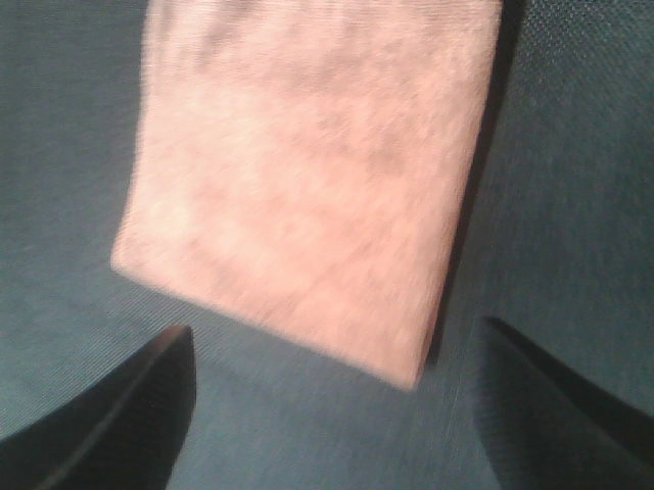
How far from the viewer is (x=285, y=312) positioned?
231 millimetres

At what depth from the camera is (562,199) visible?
0.602ft

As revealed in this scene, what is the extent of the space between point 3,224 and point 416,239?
0.271 metres

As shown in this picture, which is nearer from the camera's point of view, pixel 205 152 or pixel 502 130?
pixel 502 130

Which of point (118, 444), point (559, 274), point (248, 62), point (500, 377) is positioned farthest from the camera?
point (248, 62)

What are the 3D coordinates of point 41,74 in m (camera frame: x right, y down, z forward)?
(-0.165, -0.089, 0.298)

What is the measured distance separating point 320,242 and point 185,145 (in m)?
0.086

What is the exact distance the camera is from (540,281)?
189 millimetres

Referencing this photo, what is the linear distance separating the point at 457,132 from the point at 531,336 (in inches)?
3.18

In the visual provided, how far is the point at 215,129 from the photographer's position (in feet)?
0.791

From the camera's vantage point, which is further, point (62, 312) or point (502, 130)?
point (62, 312)

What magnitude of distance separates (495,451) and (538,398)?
0.026m

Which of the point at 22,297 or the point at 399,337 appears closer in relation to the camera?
the point at 399,337

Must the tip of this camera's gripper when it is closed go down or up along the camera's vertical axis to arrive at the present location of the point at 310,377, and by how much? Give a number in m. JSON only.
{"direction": "down", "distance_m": 0.037}

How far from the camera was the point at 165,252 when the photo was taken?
0.854 ft

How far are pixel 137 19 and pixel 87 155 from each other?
79 mm

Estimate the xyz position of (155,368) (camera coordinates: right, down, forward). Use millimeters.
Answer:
(-32, 26, 96)

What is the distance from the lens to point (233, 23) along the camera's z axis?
23.1cm

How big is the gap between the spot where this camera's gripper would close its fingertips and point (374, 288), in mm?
92

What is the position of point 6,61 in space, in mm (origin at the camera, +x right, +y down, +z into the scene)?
(-193, -100, 311)

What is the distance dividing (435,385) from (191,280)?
0.126m

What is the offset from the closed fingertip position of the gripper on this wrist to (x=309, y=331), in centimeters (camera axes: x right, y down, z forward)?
(-0.8, 1.5, 10.5)

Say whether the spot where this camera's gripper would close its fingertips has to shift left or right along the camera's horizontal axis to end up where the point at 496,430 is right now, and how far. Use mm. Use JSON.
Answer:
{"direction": "right", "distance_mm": 35}

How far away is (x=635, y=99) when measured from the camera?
0.565 feet

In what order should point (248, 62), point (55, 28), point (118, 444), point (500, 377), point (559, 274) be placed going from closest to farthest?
point (118, 444)
point (500, 377)
point (559, 274)
point (248, 62)
point (55, 28)

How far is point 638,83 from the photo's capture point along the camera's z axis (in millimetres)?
171

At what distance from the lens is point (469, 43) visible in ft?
0.604
